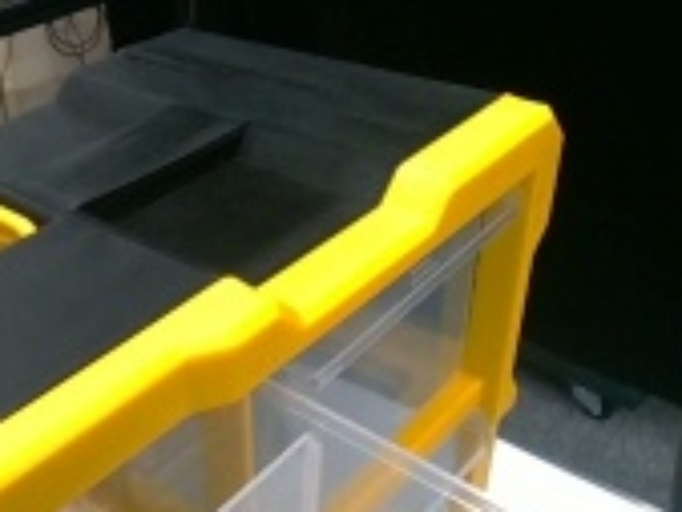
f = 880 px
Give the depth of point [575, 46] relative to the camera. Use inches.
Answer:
48.2 inches
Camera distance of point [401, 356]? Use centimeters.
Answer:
27.0 centimeters
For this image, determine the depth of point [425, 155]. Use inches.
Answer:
9.4 inches
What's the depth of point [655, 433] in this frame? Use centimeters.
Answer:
154.3 centimeters
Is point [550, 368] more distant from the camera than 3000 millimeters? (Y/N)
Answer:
N
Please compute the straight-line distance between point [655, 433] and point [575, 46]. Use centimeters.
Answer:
68.2 centimeters
